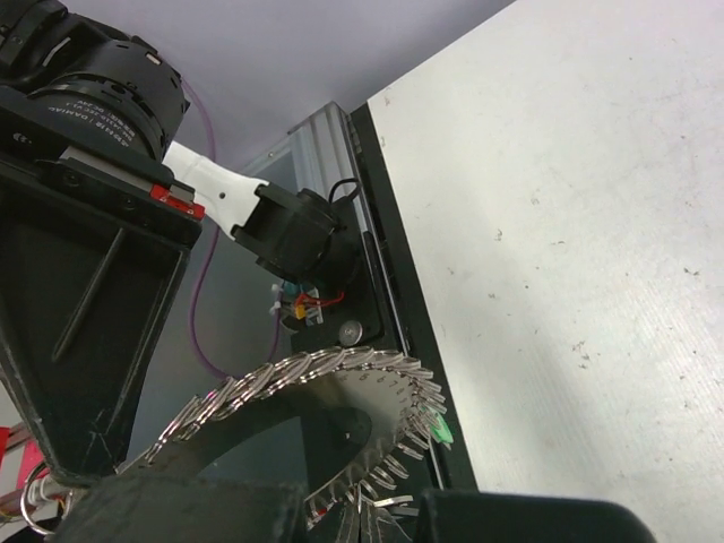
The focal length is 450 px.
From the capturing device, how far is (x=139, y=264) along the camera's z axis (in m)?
0.143

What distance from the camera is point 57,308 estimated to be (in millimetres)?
124

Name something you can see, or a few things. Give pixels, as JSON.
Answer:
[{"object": "ring", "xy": [339, 368]}, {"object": "green key", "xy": [439, 428]}]

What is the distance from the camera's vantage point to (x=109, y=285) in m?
0.135

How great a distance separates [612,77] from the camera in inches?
15.57

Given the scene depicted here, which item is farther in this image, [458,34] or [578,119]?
[458,34]

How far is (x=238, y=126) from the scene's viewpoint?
65.5 cm

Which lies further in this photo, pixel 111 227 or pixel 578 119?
pixel 578 119

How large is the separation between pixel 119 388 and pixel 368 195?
429 millimetres

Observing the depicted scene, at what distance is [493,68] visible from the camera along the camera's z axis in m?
0.473

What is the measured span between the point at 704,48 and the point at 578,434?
32.8 centimetres

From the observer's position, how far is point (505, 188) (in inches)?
16.67

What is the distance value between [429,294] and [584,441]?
17.9 cm

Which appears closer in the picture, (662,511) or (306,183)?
(662,511)

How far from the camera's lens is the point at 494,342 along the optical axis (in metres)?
0.388

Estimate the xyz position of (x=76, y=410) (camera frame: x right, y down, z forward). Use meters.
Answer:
(-0.075, 0.037, 0.116)

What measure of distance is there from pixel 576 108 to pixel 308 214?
0.265 meters

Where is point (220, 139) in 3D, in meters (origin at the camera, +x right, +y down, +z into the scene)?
(-0.211, -0.196, 0.669)
